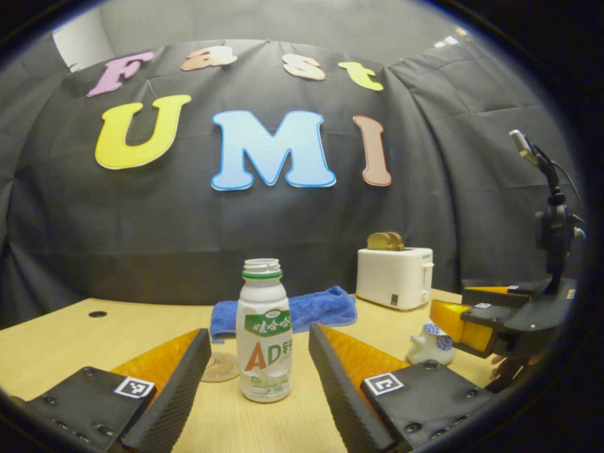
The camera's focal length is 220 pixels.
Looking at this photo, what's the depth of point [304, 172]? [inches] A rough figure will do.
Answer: Approx. 26 inches
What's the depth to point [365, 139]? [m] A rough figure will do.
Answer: Approx. 0.75 metres
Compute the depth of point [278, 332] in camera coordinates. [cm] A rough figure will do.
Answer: Approx. 19 centimetres
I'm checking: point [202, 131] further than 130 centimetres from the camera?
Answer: Nope
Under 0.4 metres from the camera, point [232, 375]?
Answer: Yep
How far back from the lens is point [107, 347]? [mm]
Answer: Approx. 241 millimetres
